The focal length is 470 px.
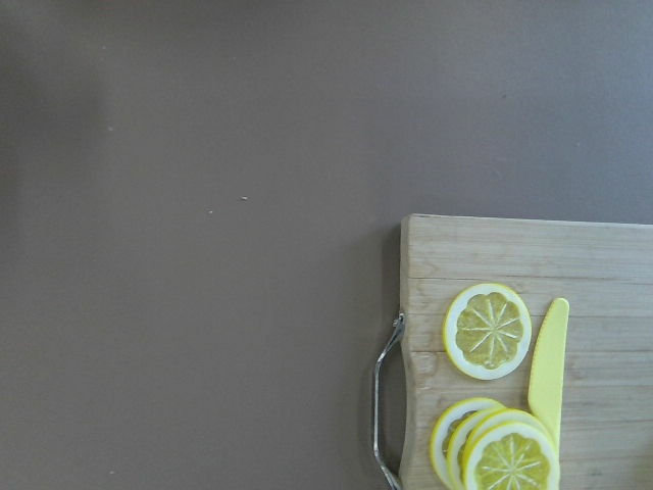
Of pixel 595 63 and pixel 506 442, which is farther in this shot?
pixel 595 63

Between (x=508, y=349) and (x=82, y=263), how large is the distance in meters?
0.263

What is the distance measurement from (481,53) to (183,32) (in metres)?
0.206

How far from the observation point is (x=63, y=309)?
0.901 feet

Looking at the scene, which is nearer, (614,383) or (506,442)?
(506,442)

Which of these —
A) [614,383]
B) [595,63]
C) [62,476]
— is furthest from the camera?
[595,63]

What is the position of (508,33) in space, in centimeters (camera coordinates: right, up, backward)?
(13.2, 15.7, -34.5)

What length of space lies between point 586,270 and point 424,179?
0.123m

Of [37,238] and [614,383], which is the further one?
[614,383]

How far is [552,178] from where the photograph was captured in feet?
1.109

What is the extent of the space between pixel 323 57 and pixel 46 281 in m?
0.222

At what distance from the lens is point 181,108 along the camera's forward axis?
0.299 meters

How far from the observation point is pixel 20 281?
272 millimetres

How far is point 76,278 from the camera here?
0.278 m

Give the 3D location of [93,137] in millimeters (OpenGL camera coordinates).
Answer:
(-142, 67, -288)

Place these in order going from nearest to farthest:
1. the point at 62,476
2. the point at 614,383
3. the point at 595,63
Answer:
the point at 62,476 < the point at 614,383 < the point at 595,63

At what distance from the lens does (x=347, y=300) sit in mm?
303

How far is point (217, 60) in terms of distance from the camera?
30.6cm

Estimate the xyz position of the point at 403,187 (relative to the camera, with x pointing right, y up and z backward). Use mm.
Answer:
(51, 41, -318)

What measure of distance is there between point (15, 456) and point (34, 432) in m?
0.016

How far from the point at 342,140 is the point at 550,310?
17.4cm

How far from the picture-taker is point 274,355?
29.2 centimetres

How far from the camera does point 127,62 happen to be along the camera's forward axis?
296 mm
